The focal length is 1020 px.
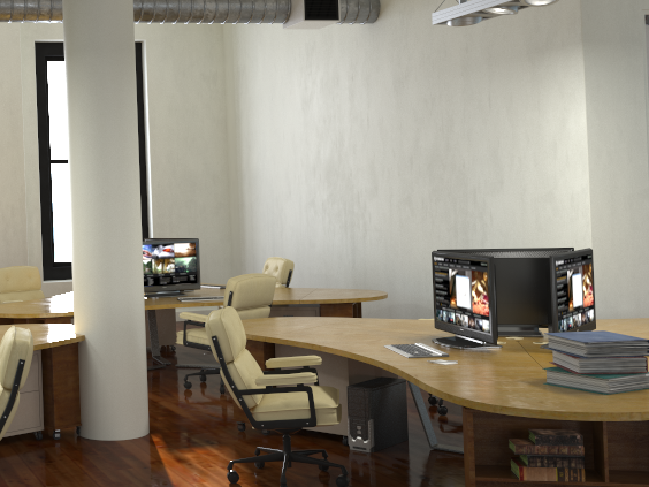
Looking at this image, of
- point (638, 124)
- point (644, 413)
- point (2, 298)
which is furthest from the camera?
point (2, 298)

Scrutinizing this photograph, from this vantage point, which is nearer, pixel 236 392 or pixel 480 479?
pixel 480 479

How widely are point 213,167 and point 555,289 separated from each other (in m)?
8.80

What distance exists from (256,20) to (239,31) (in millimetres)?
3733

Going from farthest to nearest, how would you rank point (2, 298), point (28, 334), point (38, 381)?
point (2, 298) → point (38, 381) → point (28, 334)

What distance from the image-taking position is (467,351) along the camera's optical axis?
21.0ft

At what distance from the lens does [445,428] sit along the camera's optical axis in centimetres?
778

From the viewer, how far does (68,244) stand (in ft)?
71.4

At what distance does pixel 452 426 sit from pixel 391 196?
3.60 meters

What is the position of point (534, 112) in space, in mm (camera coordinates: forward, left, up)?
(9055, -1643, 1080)

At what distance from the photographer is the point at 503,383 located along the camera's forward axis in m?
5.35

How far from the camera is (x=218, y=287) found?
10.9 meters

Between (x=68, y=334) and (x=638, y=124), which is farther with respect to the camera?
(x=638, y=124)

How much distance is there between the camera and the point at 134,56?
7.27 m

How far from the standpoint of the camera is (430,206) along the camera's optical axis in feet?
34.1

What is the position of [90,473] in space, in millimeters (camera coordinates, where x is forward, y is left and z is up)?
(6268, 1420, -1438)

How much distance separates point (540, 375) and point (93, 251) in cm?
308

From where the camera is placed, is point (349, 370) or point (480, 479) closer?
point (480, 479)

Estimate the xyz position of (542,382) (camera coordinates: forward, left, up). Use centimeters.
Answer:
(539, -99, -66)

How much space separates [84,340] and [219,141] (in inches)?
304

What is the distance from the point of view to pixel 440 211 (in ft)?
33.7

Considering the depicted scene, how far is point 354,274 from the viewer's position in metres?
11.7

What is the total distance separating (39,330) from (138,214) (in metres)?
1.16
